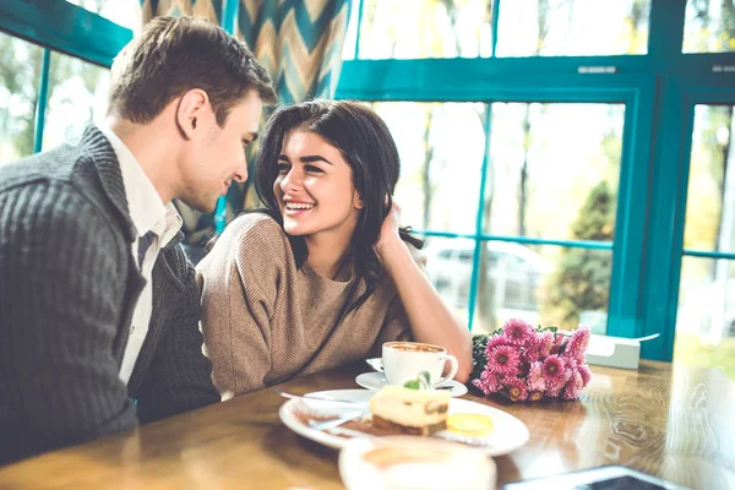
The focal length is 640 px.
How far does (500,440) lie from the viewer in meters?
0.85

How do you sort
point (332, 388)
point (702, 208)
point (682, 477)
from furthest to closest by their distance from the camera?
point (702, 208) > point (332, 388) > point (682, 477)

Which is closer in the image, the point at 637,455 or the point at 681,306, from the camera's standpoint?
the point at 637,455

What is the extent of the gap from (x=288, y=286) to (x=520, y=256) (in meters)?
1.11

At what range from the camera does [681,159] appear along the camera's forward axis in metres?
2.11

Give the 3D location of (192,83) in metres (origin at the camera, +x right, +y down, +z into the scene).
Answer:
(-0.32, -0.29, 1.16)

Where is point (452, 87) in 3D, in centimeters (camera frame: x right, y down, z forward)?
(31, -57, 233)

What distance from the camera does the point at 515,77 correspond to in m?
2.26

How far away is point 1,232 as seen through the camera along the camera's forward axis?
848 mm

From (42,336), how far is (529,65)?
189cm

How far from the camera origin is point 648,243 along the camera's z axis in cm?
213

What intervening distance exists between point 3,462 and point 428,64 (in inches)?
74.7

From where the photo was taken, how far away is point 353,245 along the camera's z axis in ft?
5.60

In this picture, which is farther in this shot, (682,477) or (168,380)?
(168,380)

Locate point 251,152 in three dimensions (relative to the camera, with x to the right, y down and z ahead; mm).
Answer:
(-402, -322, 2232)

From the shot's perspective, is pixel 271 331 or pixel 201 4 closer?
pixel 271 331

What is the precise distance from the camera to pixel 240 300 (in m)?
1.41

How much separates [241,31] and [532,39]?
40.6 inches

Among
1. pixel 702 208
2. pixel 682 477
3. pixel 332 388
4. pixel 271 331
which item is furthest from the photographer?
pixel 702 208

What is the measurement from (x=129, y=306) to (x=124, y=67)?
0.46 meters

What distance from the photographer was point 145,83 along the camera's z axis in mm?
1124

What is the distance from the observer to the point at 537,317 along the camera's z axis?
2326 millimetres

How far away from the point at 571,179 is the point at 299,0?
3.81ft
